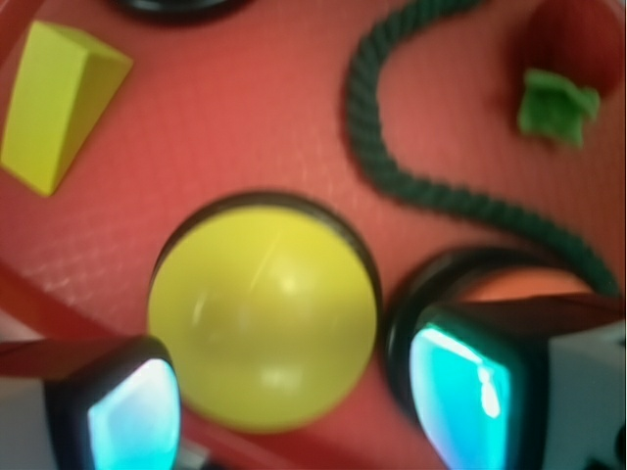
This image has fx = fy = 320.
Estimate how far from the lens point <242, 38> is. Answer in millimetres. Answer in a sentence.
The distance between the lens and point <242, 38> is 125 mm.

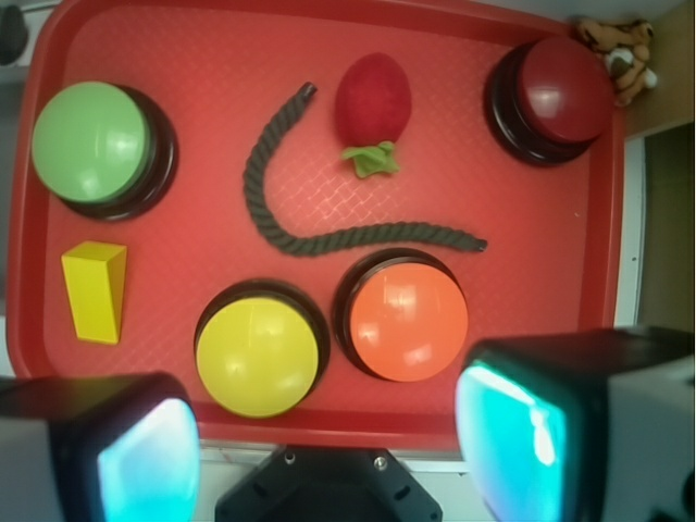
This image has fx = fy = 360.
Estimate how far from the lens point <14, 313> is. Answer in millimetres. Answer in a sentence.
The distance between the lens and point <14, 313> is 210 mm.

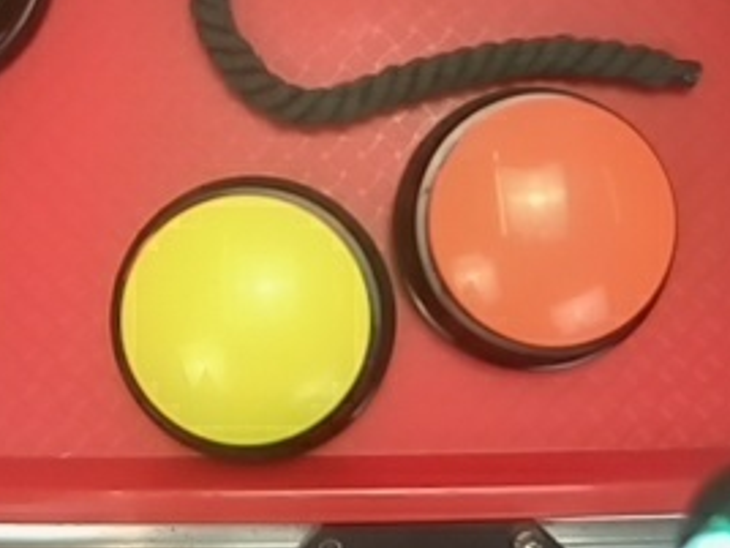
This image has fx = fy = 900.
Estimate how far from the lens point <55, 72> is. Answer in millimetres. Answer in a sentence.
The distance between the lens and point <55, 72> is 283 mm.

